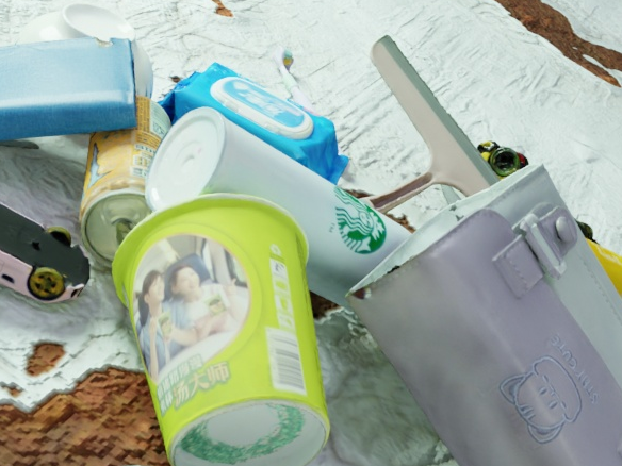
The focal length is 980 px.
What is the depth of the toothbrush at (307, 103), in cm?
89.6
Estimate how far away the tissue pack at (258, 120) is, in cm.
77.5
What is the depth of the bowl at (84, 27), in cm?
74.9
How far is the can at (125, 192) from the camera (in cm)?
63.4
